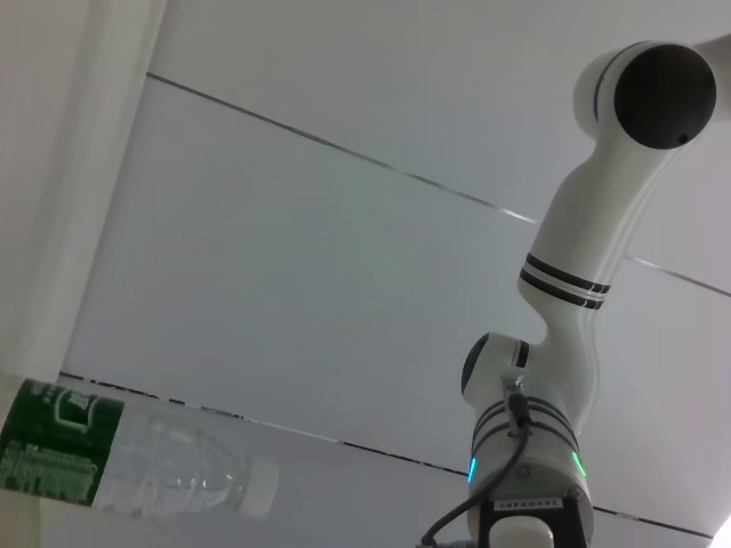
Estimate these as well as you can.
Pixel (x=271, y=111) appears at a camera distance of 81 cm.
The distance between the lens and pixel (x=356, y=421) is 100 cm.
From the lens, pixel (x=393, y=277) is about 91 cm away.
